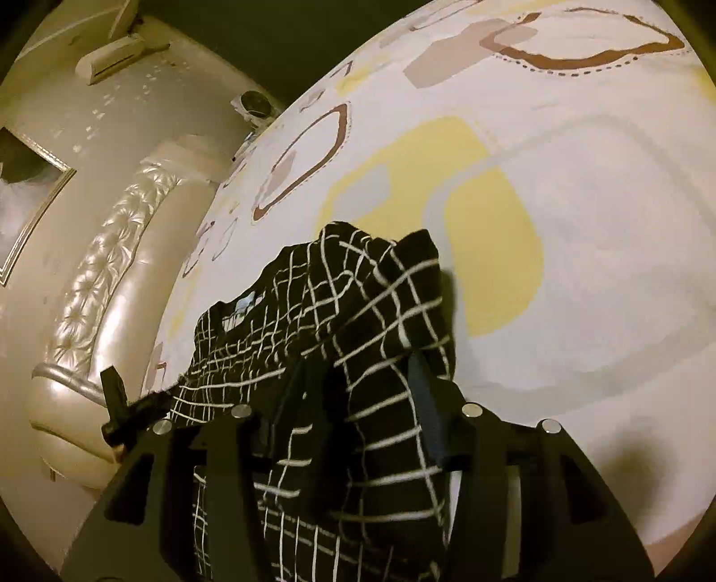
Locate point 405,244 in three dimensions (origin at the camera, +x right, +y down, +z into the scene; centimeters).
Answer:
(2.1, -2.0, 12.1)

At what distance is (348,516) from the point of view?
97 millimetres

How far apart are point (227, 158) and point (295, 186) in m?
1.548

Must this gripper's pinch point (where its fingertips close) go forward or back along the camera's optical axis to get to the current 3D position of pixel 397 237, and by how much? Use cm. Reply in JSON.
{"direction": "forward", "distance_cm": 4.9}

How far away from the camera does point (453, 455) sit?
64 millimetres

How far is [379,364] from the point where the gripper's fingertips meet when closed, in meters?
0.010

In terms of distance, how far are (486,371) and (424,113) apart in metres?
0.241

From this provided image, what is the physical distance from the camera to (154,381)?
0.662m

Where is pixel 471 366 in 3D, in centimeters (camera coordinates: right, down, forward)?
(4.9, 3.4, 10.9)

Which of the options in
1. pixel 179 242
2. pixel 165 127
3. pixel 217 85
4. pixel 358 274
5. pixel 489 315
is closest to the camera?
pixel 489 315

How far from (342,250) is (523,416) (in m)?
0.149

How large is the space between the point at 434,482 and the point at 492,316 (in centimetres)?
7.6

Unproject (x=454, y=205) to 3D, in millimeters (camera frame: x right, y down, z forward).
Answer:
(58, -50, 155)

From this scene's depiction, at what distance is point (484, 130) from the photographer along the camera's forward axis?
0.161m

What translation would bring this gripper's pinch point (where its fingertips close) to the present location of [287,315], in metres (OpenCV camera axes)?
(-0.056, -0.015, 0.081)

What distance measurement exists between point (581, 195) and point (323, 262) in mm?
169

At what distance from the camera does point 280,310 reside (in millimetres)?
222

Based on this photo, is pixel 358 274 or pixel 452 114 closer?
pixel 358 274

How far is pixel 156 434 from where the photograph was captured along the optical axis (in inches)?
2.34

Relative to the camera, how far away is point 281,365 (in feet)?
0.607

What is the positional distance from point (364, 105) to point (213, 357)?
41.3 cm

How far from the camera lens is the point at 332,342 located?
0.493ft

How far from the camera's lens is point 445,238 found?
0.150 m

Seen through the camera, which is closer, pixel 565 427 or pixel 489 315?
pixel 565 427

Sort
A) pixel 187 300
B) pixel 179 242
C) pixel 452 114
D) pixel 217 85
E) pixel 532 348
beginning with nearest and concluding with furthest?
pixel 532 348 → pixel 452 114 → pixel 187 300 → pixel 179 242 → pixel 217 85

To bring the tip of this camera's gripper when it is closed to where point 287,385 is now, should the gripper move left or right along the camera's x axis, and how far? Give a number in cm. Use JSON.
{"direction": "left", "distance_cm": 2.7}
